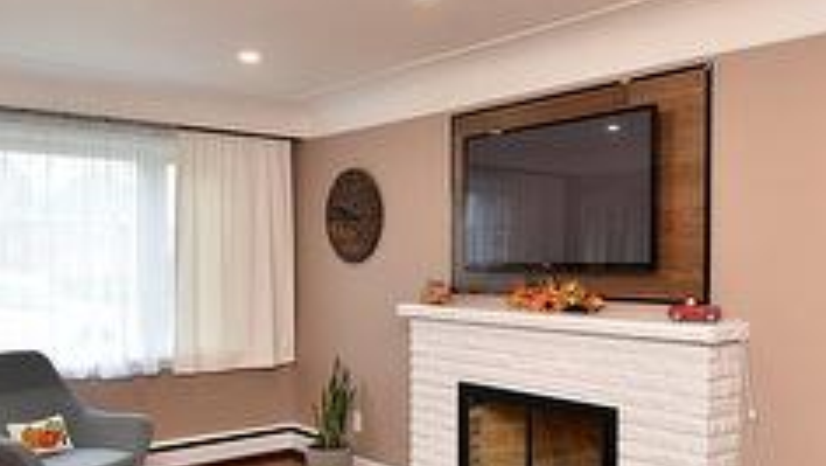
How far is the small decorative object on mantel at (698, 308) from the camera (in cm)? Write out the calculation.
Edge pixels: (668, 309), (720, 310)
Actual span ~ 20.9 cm
Apparent span = sqrt((720 - 668)**2 + (310 - 309)**2) = 52 px
Focal length ~ 810 px
Depth = focal length * actual span / apparent span = 810 * 20.9 / 52 = 325.6 cm
